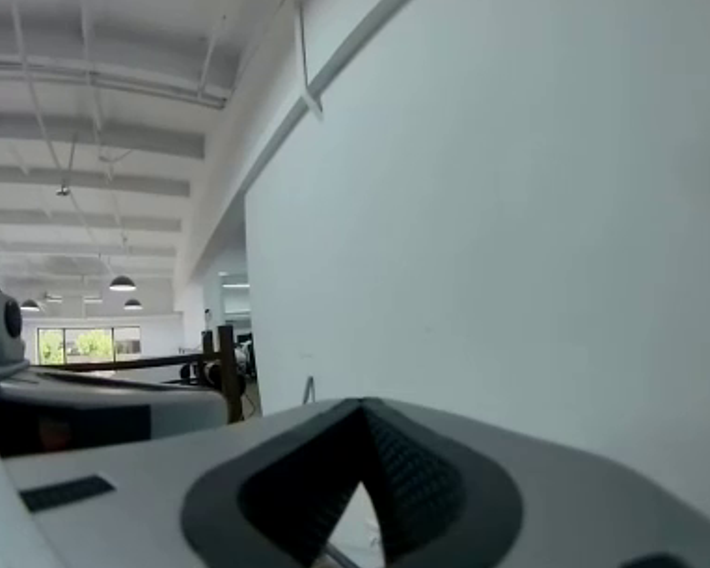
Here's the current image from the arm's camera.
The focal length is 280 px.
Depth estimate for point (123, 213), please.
389.3 cm

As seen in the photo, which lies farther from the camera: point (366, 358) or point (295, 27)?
Point (295, 27)

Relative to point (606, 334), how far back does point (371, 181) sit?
43.4 cm

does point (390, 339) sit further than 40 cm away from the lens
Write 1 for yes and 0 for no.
1

